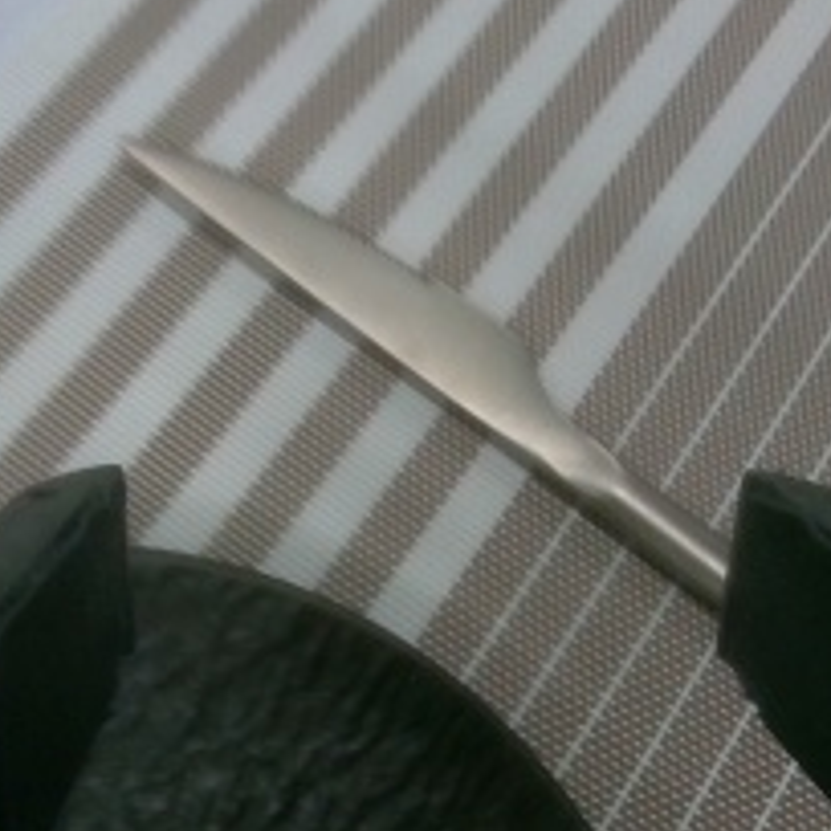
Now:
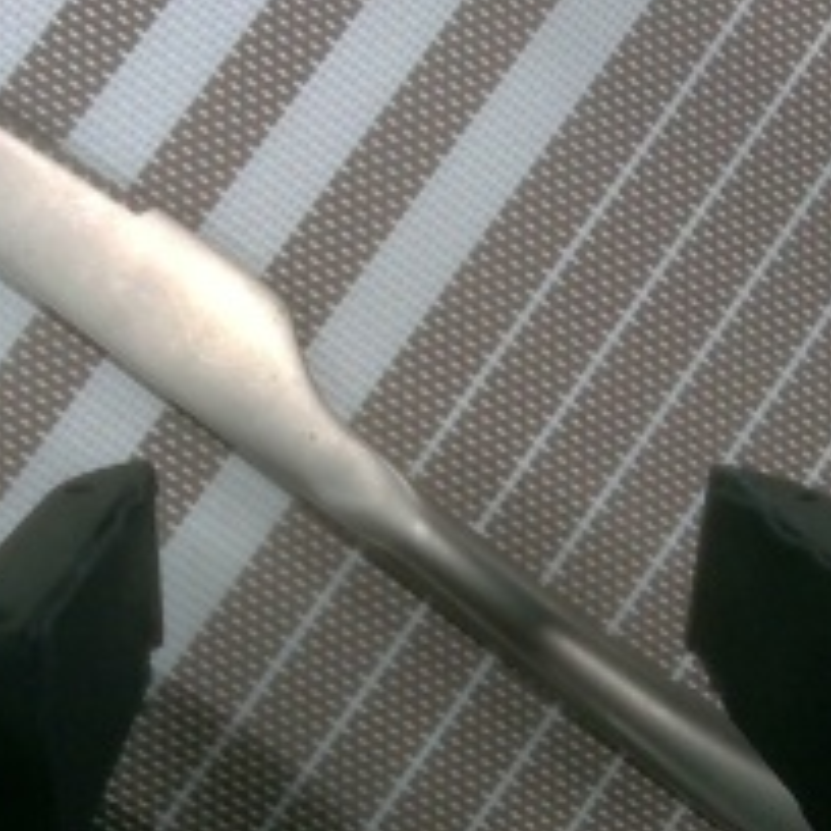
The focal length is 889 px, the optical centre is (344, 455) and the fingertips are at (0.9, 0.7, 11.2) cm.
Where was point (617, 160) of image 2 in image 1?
[731, 256]
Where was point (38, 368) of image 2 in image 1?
[355, 385]
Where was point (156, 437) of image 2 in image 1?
[435, 431]
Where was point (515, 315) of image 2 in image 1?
[671, 353]
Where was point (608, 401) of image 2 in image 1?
[741, 410]
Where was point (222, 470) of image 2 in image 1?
[480, 453]
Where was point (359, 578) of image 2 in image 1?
[577, 529]
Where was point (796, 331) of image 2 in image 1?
out of view
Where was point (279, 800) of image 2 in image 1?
[527, 691]
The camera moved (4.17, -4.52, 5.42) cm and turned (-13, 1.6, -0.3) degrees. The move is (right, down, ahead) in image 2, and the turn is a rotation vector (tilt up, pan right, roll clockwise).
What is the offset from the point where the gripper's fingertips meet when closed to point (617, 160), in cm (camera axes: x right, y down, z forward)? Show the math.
Match in image 1: (731, 256)
Lens distortion: small
Without the rotation = (731, 256) rotated by (13, -1.6, 0.3) degrees = (733, 35)
Disparity in y = 35 - 160 = -125 px
Pixels from centre = 35 - 455 = -420 px
Depth = (focal length * move down - pixels from centre * move ahead) / disparity = (889 * (-4.52) - (-420) * 5.42) / (-125) = (-4018.28 - (-2276.4)) / (-125) = -1741.88 / (-125) = 13.9 cm
Right of the camera = (x - centre x) * depth / focal length = (617 - 344) * 13.9 / 889 = 4.3 cm
Down from the camera = (y - centre y) * depth / focal length = (160 - 455) * 13.9 / 889 = -4.6 cm
Offset = (right, down, depth) - fingertips = (4.3, -4.6, 13.9) - (0.9, 0.7, 11.2) = (3.4, -5.3, 2.7) cm
Is that point where the fingertips would close? no
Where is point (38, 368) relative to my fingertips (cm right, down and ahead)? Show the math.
Match in image 1: (355, 385)
Lens distortion: small
Without the rotation = (355, 385) rotated by (13, -1.6, 0.3) degrees = (331, 175)
Disparity in x = 331 - 38 = 293 px
Pixels from centre = 331 - 344 = -13 px
Depth = (focal length * move right - pixels from centre * move ahead) / disparity = (889 * 4.17 - (-13) * 5.42) / 293 = (3707.13 - (-70.46)) / 293 = 3777.59 / 293 = 12.9 cm
Right of the camera = (x - centre x) * depth / focal length = (38 - 344) * 12.9 / 889 = -4.4 cm
Down from the camera = (y - centre y) * depth / focal length = (368 - 455) * 12.9 / 889 = -1.3 cm
Offset = (right, down, depth) - fingertips = (-4.4, -1.3, 12.9) - (0.9, 0.7, 11.2) = (-5.3, -2.0, 1.7) cm
Is that point where the fingertips would close? no
